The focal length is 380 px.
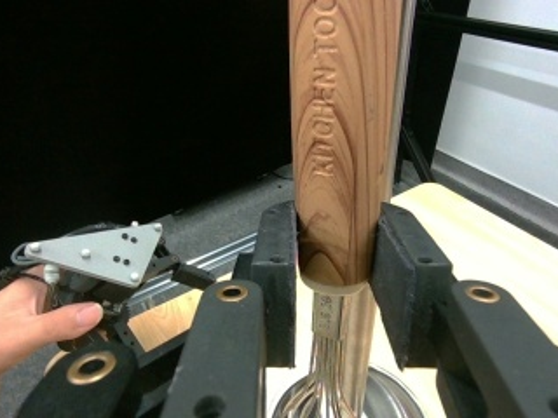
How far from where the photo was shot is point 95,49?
3.471 feet

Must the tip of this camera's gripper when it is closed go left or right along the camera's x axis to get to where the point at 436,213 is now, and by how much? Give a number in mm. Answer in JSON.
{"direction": "right", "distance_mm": 223}

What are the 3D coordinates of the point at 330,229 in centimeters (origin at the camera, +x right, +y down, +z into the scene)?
(1.3, 0.5, 9.4)

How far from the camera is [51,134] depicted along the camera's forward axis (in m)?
1.112

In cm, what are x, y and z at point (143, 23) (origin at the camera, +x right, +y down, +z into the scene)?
(-38.0, -52.6, 109.0)

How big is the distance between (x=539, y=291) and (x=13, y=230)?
135.8cm

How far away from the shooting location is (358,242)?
0.095 m

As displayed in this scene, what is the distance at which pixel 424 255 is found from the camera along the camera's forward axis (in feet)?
0.245

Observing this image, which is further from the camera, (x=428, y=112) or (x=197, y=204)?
(x=197, y=204)

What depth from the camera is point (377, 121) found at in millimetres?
85

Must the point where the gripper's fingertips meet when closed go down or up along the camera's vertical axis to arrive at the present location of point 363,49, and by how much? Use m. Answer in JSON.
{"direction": "up", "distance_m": 0.040}

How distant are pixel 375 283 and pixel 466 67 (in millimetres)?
1651

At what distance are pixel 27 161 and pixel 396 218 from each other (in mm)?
1269

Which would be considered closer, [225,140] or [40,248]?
[40,248]

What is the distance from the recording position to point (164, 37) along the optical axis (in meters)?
1.141

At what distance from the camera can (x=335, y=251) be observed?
0.314ft

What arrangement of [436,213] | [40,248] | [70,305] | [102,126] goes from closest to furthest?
[40,248] → [70,305] → [436,213] → [102,126]

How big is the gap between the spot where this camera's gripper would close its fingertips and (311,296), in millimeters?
355

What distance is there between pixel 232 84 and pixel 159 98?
10.36 inches

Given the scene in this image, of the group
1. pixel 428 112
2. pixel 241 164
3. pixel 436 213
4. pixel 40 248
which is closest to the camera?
pixel 40 248

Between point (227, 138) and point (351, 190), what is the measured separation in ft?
4.611

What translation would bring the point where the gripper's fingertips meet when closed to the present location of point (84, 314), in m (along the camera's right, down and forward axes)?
(-0.152, 0.068, 0.163)

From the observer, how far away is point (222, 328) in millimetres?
61

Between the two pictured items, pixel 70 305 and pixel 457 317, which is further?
pixel 70 305

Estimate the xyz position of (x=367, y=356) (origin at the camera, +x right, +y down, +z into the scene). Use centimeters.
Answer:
(5.7, 9.5, 24.1)

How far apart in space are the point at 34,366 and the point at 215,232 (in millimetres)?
709

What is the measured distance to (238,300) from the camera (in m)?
0.069
